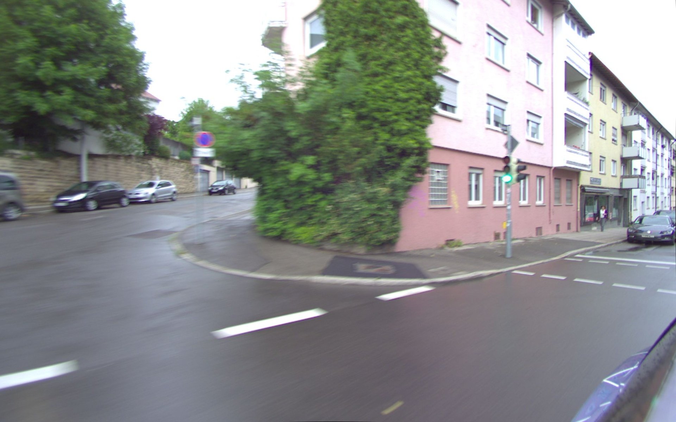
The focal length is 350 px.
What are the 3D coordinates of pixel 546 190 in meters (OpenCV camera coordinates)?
(11.69, -0.89, 19.12)

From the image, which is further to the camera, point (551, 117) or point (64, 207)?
point (551, 117)

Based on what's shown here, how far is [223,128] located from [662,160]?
2351 inches

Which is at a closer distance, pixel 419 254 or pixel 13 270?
pixel 13 270

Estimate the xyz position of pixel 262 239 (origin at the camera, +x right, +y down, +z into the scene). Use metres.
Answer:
(-2.10, 0.91, 10.29)

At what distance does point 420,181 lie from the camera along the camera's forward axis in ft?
37.7

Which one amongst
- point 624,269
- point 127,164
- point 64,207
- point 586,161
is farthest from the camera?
point 127,164

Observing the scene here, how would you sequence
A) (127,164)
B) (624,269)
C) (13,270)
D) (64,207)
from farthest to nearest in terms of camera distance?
1. (127,164)
2. (64,207)
3. (624,269)
4. (13,270)

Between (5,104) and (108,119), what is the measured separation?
15.5 ft

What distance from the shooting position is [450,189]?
41.9 ft

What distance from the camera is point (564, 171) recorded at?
20896 millimetres

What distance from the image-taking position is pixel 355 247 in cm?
979

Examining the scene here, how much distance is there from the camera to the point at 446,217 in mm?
12535

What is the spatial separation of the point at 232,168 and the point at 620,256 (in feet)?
45.4

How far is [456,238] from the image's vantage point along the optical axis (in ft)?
42.4

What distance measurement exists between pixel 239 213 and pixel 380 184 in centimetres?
869

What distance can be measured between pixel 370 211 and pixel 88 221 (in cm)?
1022

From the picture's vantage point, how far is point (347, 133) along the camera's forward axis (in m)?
9.95

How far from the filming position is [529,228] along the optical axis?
17489 millimetres

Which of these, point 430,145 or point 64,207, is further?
point 64,207

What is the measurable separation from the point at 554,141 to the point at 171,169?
31.2 m

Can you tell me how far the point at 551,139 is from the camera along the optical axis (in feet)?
62.7

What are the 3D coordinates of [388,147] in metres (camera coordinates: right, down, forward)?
(1.75, -1.80, 11.03)
